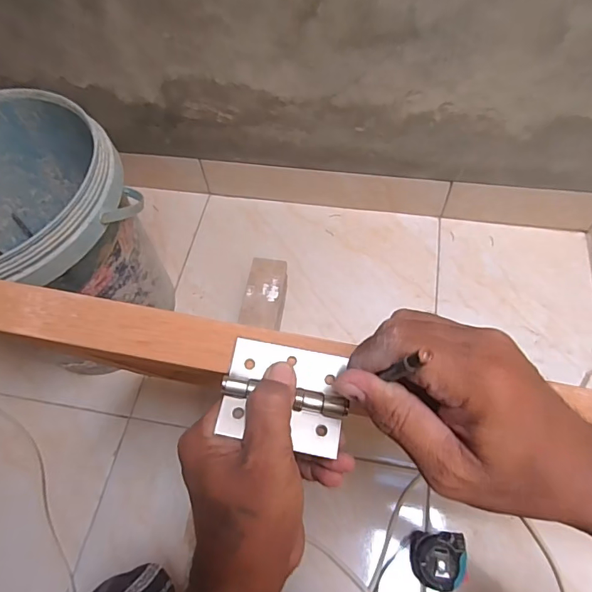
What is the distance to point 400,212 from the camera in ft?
2.93

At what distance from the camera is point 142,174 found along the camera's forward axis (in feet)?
3.13

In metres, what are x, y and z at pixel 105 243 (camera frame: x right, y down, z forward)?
(-0.248, -0.069, 0.569)

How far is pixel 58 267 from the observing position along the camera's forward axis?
508mm

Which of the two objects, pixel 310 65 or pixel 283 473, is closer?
pixel 283 473

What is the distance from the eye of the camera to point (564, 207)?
2.739 ft

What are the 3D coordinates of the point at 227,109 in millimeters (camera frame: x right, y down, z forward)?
(-120, -329, 773)

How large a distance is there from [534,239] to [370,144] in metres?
0.38

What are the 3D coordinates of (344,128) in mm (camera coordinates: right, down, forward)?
(85, -293, 768)

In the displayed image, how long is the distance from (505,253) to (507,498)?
0.75m

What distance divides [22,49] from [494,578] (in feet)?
3.65

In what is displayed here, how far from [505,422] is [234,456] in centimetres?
14.3

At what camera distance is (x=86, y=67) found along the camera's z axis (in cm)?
74.6

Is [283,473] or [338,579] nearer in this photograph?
[283,473]

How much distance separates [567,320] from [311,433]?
0.70 m

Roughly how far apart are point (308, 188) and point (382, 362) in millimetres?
733

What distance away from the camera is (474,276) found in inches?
32.98

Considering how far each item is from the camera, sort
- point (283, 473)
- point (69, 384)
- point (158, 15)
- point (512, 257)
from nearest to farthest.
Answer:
point (283, 473), point (158, 15), point (69, 384), point (512, 257)

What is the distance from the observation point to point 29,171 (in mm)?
702

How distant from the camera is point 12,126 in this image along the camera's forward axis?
2.090ft

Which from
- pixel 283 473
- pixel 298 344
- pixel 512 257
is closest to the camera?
pixel 283 473

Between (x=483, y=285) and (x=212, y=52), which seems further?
(x=483, y=285)

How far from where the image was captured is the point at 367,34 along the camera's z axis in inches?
24.33
